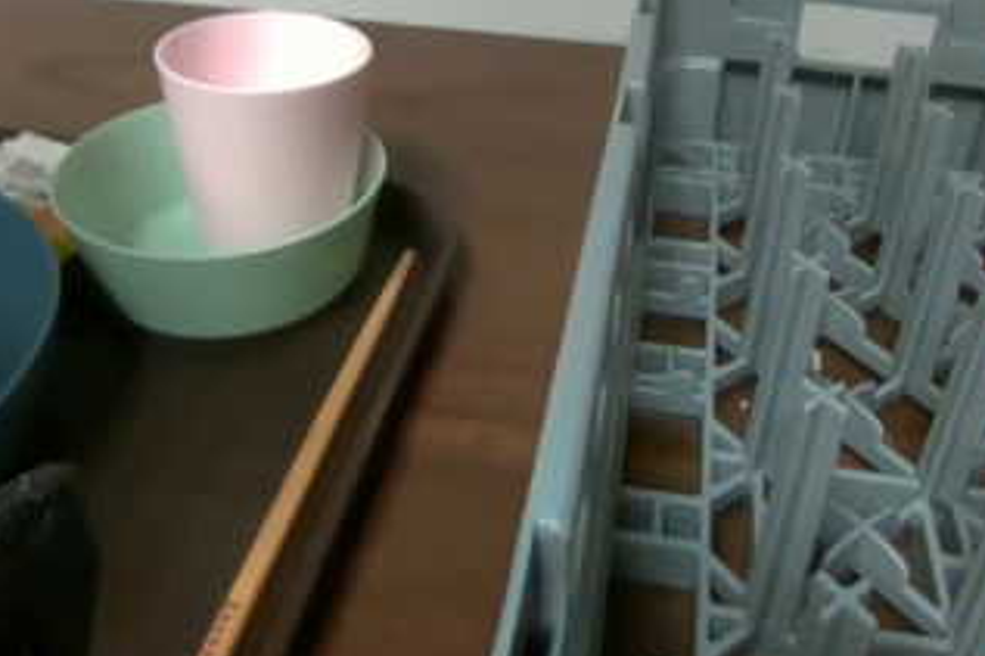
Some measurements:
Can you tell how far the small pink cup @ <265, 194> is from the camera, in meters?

0.354 meters

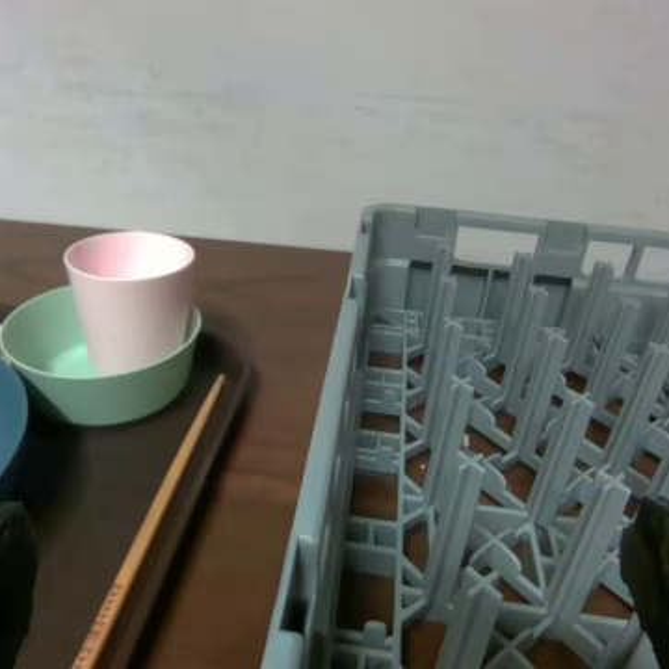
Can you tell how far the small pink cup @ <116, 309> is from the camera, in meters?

0.340 meters

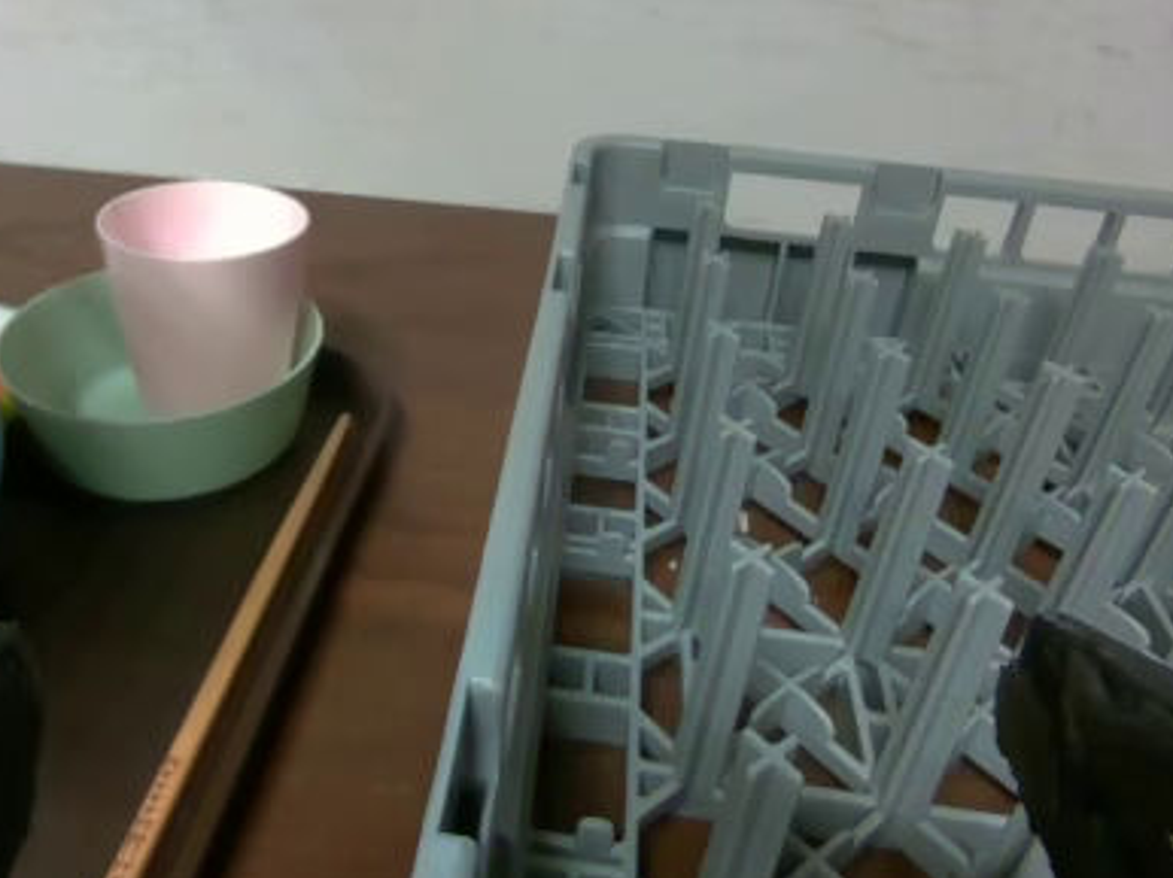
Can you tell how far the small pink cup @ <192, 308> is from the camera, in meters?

0.341 meters

